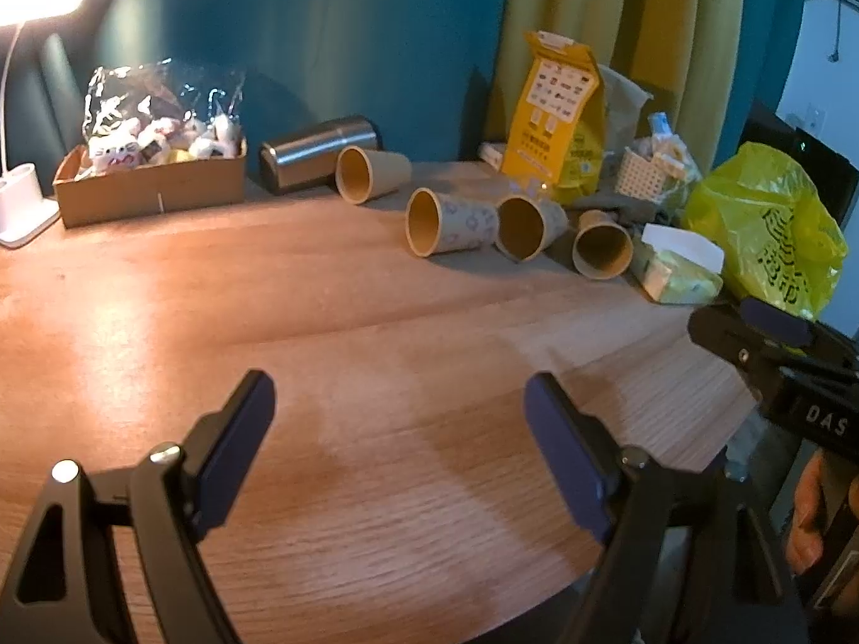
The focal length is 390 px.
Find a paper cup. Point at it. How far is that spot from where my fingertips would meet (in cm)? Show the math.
Where the fingertips would meet: pixel (397, 377), depth: about 13.1 cm
Paper cup: pixel (442, 223), depth: about 37.4 cm
Ahead = object depth - fingertip depth = 37.4 - 13.1 = 24.3 cm
Right of the fingertips: about 4.3 cm
Down from the fingertips: about -8.7 cm
Total distance = sqrt(ahead^2 + right^2 + down^2) = sqrt(24.3^2 + 4.3^2 + (-8.7)^2) = 26.2 cm
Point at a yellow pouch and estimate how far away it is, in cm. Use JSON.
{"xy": [557, 127], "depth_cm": 50.4}
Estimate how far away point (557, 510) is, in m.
0.204
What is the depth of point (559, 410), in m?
0.094
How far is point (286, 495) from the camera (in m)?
0.196
